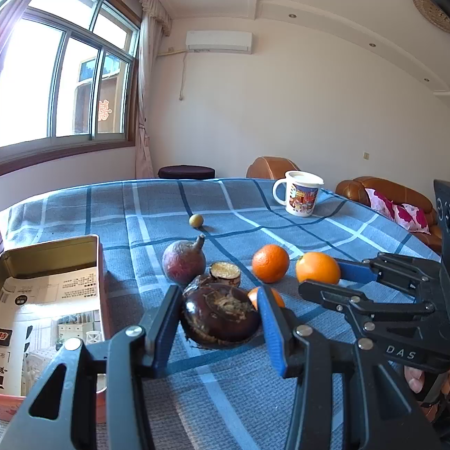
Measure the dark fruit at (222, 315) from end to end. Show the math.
Real size ≈ 4.0 cm
Edge pixels: (180, 315), (259, 315)
Apparent size = 259 − 180 = 79 px
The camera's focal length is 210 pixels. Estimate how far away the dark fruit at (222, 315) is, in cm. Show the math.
Distance from the camera = focal length × real size ÷ apparent size = 210 × 4.0 ÷ 79 = 10.6 cm
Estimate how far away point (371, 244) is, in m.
0.37
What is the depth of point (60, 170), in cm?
109.2
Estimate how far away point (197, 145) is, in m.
2.40
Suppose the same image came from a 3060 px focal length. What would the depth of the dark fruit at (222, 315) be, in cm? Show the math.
Distance from the camera = focal length × real size ÷ apparent size = 3060 × 4.0 ÷ 79 = 154.9 cm
